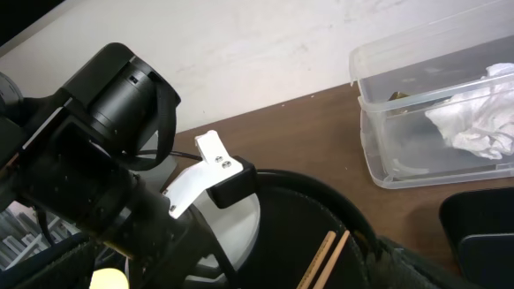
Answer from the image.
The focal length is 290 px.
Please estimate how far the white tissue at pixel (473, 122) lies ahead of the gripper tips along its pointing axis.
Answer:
17.5 centimetres
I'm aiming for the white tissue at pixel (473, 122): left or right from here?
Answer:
Right
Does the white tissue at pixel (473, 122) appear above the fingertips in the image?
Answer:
Yes
